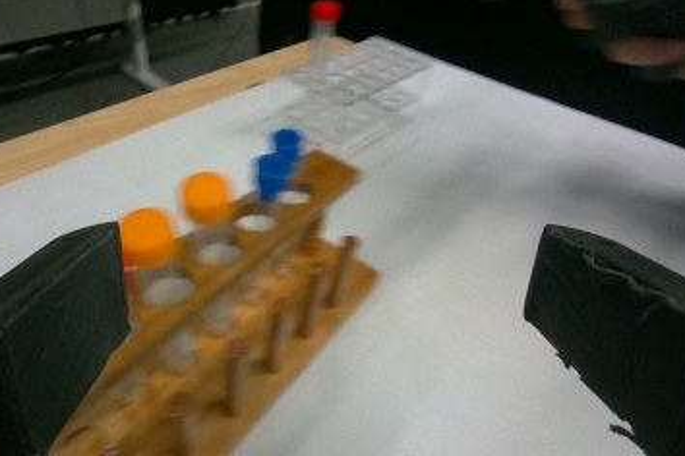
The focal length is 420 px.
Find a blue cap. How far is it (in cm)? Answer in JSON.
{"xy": [273, 165], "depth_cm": 19.2}
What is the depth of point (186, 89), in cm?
54.0
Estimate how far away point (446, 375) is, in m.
0.254
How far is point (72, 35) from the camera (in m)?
2.017
